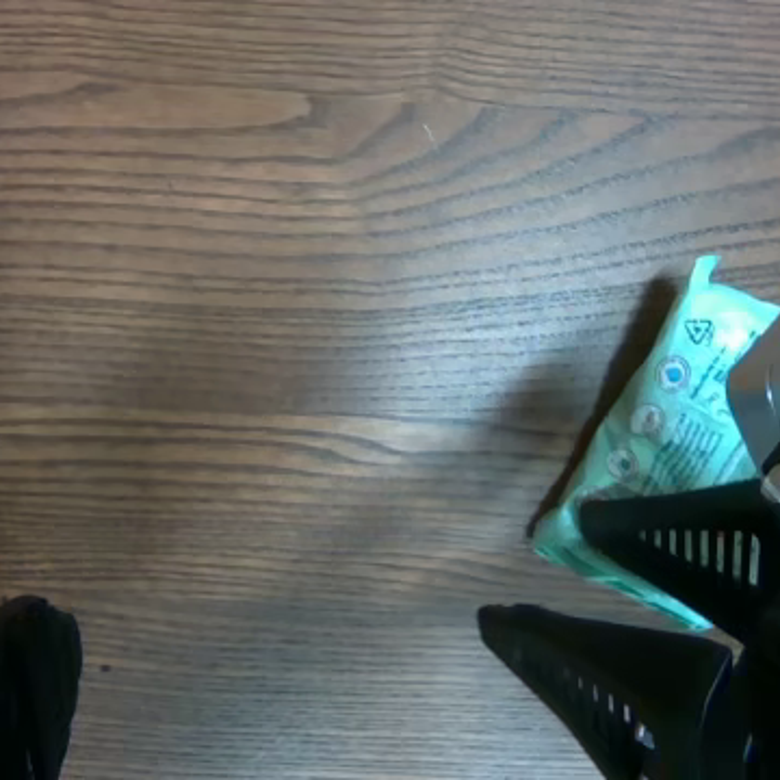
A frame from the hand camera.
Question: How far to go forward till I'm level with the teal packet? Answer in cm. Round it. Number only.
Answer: 14

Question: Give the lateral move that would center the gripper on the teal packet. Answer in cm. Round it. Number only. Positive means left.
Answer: -9

